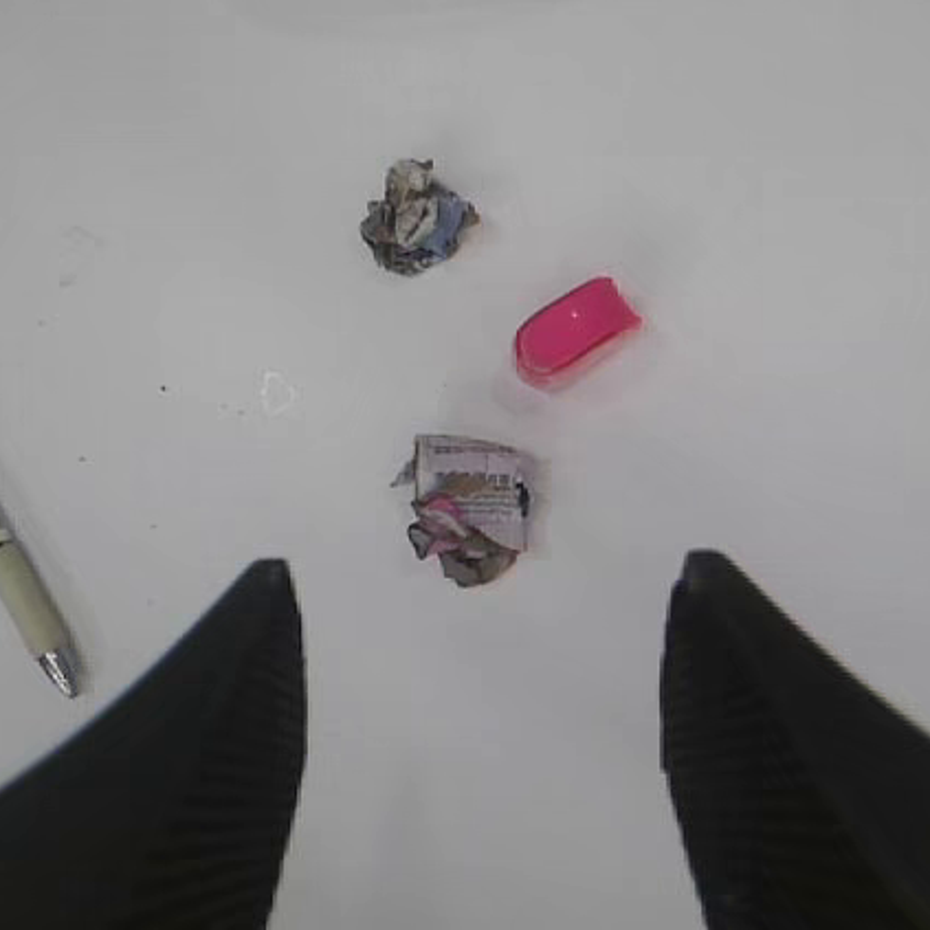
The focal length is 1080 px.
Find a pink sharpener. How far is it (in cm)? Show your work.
Location: (574, 328)
Edges: (518, 371), (623, 294)
Size in pixels = √((623 − 518)² + (371 − 294)²) = 130 px
Physical size ≈ 3.9 cm
Distance from the camera = focal length × physical size / size in pixels = 1080 × 3.9 / 130 = 32.4 cm
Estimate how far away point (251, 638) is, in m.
0.096
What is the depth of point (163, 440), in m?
0.361
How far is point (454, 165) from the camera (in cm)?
36.1
